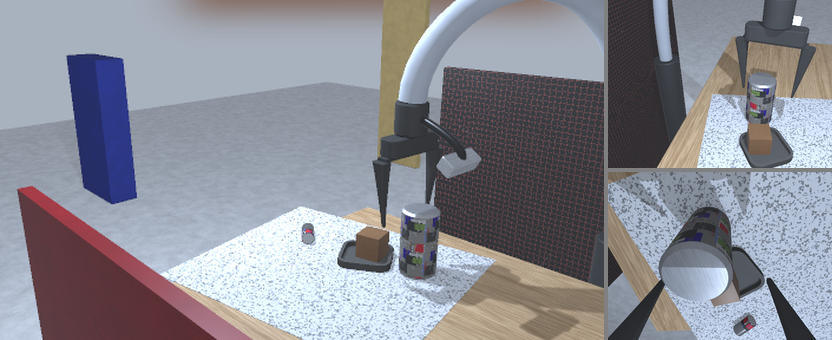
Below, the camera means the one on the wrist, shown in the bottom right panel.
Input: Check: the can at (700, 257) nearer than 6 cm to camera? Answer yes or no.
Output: no
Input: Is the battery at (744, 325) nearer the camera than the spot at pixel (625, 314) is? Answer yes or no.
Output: yes
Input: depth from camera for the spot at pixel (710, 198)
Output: 20.9 cm
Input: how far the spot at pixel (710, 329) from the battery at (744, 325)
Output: 9.7 cm
